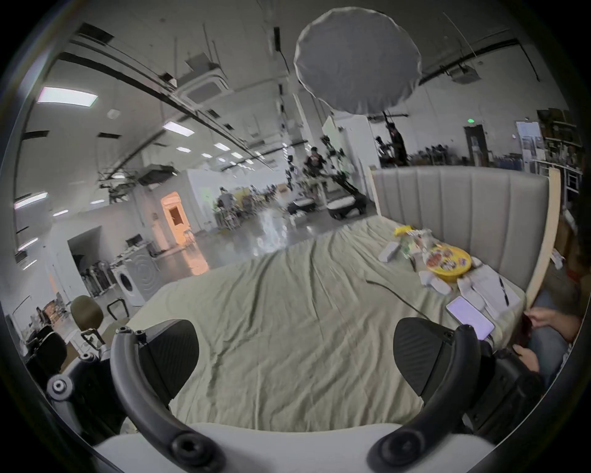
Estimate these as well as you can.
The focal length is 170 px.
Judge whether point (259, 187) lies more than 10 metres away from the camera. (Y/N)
N.
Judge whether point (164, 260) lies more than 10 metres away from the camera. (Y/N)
N.
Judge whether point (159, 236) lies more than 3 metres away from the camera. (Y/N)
Y.
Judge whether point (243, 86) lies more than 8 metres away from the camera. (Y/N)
N.
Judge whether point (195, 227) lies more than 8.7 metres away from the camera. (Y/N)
N.
